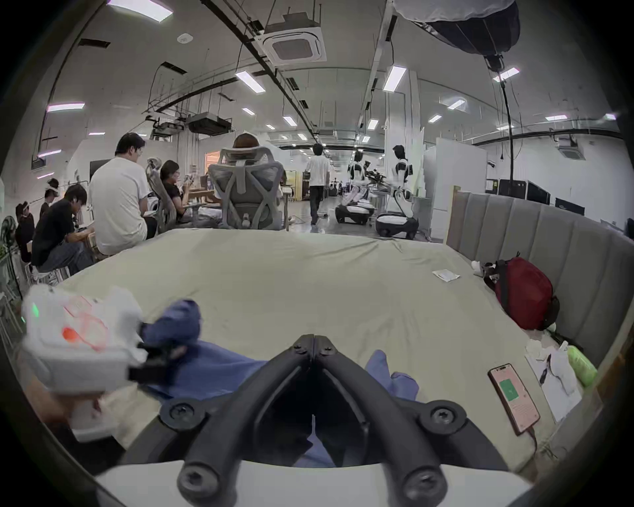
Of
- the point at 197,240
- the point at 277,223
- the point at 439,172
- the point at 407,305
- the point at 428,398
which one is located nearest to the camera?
the point at 428,398

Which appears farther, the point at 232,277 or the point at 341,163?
the point at 341,163

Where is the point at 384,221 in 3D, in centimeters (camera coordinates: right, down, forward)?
(108.2, -52.2, 286.1)

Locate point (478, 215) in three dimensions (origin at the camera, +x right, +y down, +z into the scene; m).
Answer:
(0.790, -0.187, 0.686)

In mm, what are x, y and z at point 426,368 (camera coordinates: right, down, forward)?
(197, 207, 262)

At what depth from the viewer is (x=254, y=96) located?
4.91m

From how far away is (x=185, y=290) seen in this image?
46.2 centimetres

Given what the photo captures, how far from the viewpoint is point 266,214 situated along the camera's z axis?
4.483 feet

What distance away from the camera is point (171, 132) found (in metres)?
4.75

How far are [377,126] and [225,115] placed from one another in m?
5.84

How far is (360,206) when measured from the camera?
157.27 inches

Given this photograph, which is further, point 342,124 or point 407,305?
point 342,124

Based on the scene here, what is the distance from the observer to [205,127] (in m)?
4.99

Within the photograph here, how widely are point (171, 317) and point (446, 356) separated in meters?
0.47

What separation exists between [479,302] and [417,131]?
20.209 ft

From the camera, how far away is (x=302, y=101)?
5745 mm

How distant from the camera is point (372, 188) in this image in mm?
3518

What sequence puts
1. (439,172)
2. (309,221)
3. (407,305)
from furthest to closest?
(309,221)
(439,172)
(407,305)

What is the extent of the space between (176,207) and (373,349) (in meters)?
1.91

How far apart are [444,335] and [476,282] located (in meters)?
0.40

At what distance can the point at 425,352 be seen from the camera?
29.8cm

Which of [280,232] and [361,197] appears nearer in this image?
[280,232]

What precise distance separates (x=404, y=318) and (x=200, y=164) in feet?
26.69
